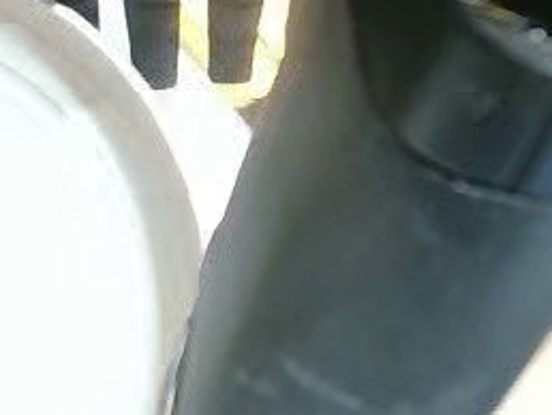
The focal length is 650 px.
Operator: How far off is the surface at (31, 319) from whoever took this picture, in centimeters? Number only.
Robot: 16.3
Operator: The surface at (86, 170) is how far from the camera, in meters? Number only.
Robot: 0.162
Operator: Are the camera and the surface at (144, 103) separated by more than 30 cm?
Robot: no
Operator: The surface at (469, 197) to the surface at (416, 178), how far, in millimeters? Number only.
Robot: 5
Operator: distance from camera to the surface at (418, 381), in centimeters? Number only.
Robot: 7.2
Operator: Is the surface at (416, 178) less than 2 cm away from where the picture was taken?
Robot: no
